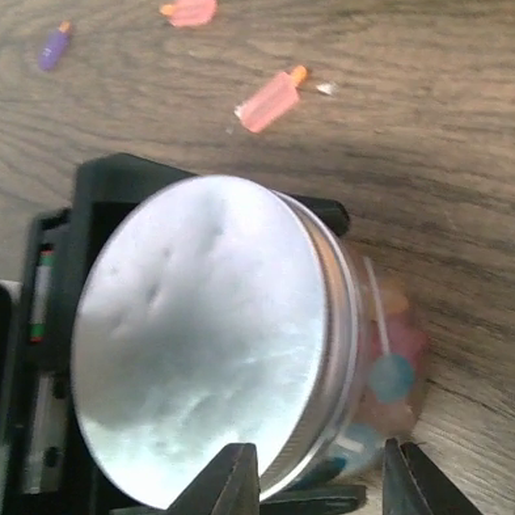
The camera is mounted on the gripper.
<question>On which side of the lid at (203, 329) do the gripper's jaws appear in the photo, left or right?</question>
<answer>right</answer>
<question>Does the pink popsicle-shaped candy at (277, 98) fall outside a 8 cm radius around the gripper's fingertips? Return a boolean.</question>
<answer>true</answer>
<question>which way vertically in the image should the gripper go to back away from the lid, down or up?</question>
<answer>down</answer>
<question>Is the lid farther from the camera or closer to it than the pink popsicle-shaped candy?</question>
<answer>closer</answer>
